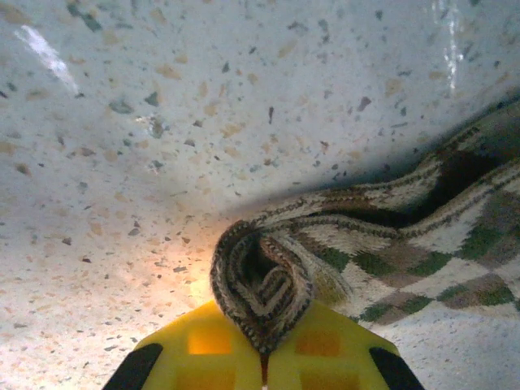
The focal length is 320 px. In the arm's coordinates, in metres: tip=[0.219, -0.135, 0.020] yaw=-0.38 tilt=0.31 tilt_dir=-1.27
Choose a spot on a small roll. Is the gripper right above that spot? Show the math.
Small roll: pixel (261, 280)
Where the gripper would land: (256, 273)
Gap right in the image ~ -0.001 m
Gap up in the image ~ 0.009 m (as if seen from straight overhead; perspective puts the point's pixel below the landing spot)
Image right, in the arm's axes = (cos(yaw), sin(yaw)) = (cos(-0.38), sin(-0.38)) = (0.929, -0.371)
Image up, in the arm's axes = (-sin(yaw), cos(yaw)) = (0.371, 0.929)
Move = gap right * image right + gap up * image up = -0.001 * (0.929, -0.371) + 0.009 * (0.371, 0.929) = (0.002, 0.009) m
New position = tip + move = (0.219, -0.135) + (0.002, 0.009) = (0.221, -0.126) m
Length of the move = sqrt(0.002**2 + 0.009**2) = 0.009 m
Lined up (within 0.02 m)? 0.009 < 0.02, so yes
